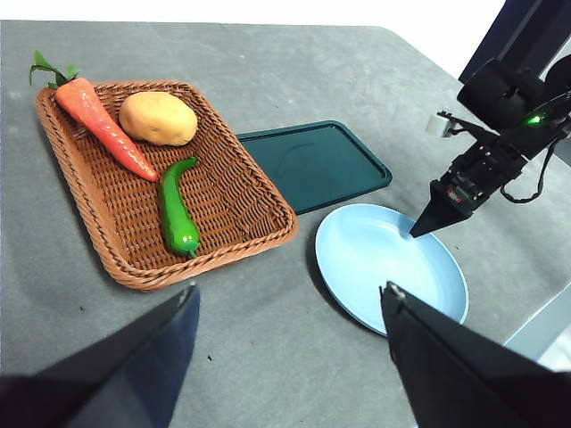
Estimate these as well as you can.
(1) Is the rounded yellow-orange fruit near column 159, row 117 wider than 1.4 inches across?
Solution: Yes.
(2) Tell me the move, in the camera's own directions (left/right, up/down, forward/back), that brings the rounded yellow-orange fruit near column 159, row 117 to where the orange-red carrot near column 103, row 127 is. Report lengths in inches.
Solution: 2.0 to the left; 0.8 down; 1.3 back
